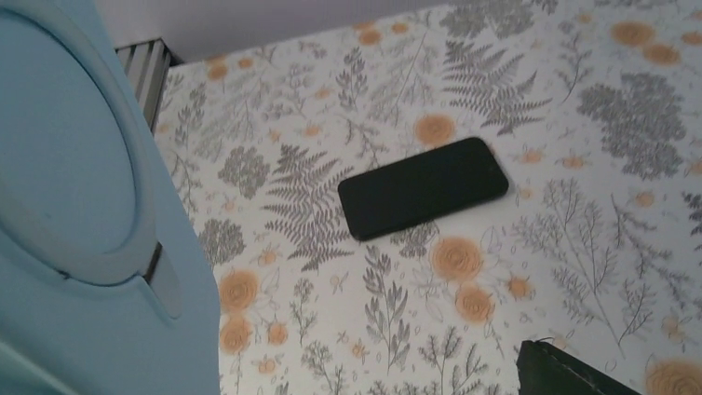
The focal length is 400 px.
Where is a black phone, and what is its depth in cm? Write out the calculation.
Location: (450, 179)
Opposite edges: (345, 213), (496, 163)
Span in pixels = √((496 - 345)² + (213 - 163)²) = 159 px
Real span ≈ 14.8 cm
Depth = focal length × real span / span in pixels = 400 × 14.8 / 159 = 37.2 cm
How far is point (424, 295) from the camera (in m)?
0.327
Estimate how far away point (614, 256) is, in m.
0.313
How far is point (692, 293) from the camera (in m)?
0.289
